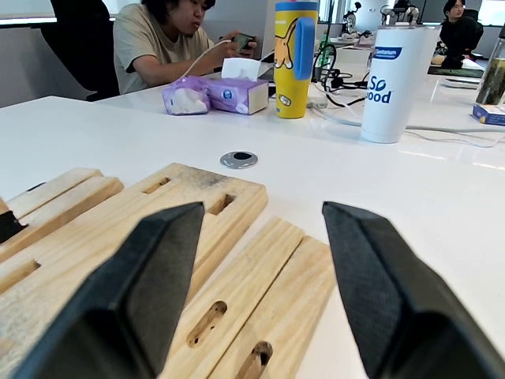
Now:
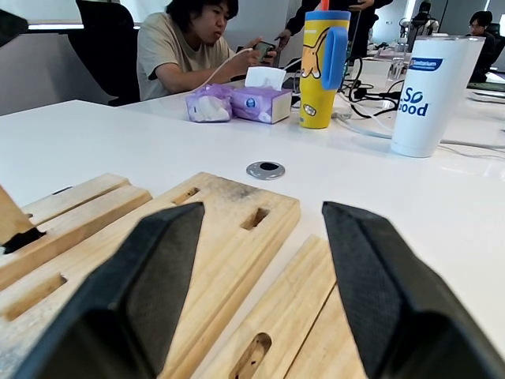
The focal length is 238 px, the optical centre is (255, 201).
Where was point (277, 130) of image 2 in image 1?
[255, 121]
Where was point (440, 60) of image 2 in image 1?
[400, 48]
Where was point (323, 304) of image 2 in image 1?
[277, 275]
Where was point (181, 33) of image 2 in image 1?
[158, 24]
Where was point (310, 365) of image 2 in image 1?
[259, 325]
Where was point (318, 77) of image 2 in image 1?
[290, 68]
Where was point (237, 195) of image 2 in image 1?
[206, 183]
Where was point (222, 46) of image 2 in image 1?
[201, 37]
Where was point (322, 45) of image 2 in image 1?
[292, 35]
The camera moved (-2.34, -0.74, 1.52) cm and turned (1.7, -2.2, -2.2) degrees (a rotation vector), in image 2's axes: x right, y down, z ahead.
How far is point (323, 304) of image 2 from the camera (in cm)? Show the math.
Same point in image 1: (277, 275)
Lens distortion: small
Without the rotation = (277, 275) rotated by (-1.7, 2.2, 2.2) degrees = (283, 284)
Parallax in x = 283 − 323 = -40 px
Pixels from centre = 283 − 255 = 28 px
Depth = (focal length × move right − pixels from centre × move ahead) / parallax = (238 × (-2.34) − 28 × 1.52) / (-40) = (-556.92 − 42.56) / (-40) = -599.48 / (-40) = 15.0 cm
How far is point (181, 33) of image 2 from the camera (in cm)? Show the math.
Same point in image 1: (158, 24)
Lens distortion: small
Without the rotation = (158, 24) rotated by (-1.7, 2.2, 2.2) degrees = (177, 34)
Parallax in x = 177 − 181 = -4 px, too small to triangulate
Depth ≈ 99.9 cm
